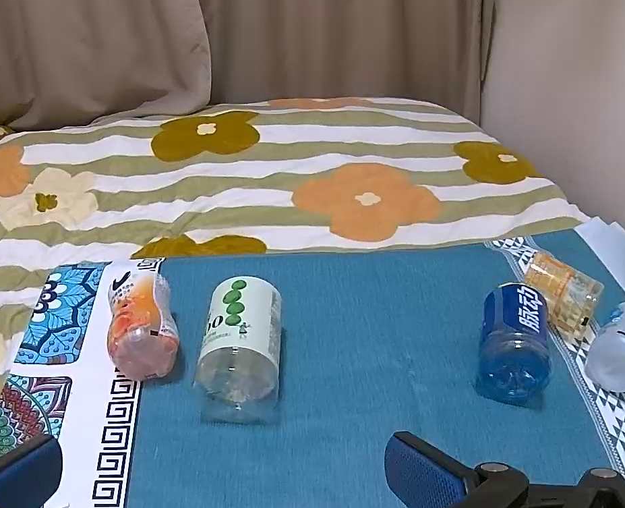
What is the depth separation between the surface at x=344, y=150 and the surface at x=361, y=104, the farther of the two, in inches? My estimate is 10.4 inches.
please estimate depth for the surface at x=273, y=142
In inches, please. It's 46.3 inches away.
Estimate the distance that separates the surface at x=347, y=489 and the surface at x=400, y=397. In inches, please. It comes to 3.8 inches.
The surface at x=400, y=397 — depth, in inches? The surface at x=400, y=397 sits about 15.8 inches away.
